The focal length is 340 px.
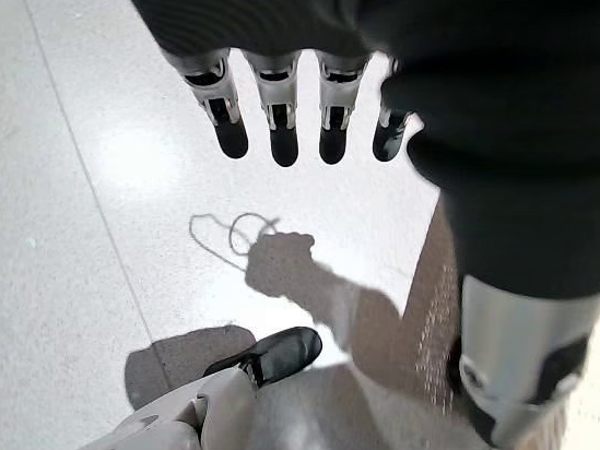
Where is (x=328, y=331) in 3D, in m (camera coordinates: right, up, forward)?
(0.045, -0.170, 0.534)

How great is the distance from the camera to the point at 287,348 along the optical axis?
49.6 centimetres

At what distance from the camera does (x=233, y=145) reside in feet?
0.558

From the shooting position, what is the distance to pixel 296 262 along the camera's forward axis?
553 millimetres

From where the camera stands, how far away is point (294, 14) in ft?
0.246

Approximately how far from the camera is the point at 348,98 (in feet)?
0.525

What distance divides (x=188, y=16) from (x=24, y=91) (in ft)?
2.220

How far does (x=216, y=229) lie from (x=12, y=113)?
0.385m

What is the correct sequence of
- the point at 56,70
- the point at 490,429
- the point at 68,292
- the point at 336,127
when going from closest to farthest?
the point at 490,429 < the point at 336,127 < the point at 68,292 < the point at 56,70

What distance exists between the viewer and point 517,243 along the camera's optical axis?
0.234 ft

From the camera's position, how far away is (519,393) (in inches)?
3.81

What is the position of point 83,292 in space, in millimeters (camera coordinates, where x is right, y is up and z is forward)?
(-329, -103, 507)

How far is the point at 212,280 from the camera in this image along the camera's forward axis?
0.533 m

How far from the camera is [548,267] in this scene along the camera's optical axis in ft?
0.236

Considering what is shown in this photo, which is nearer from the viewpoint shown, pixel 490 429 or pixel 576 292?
pixel 576 292

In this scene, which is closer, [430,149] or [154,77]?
[430,149]

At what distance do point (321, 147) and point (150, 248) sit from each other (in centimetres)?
42.3

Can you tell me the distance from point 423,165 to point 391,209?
1.713ft

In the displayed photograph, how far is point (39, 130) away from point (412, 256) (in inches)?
25.24

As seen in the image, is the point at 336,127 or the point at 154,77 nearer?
the point at 336,127

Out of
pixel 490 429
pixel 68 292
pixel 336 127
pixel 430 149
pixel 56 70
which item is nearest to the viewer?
pixel 430 149

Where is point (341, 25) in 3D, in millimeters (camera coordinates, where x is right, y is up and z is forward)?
(8, 41, 74)

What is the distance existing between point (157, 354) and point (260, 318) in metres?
0.162
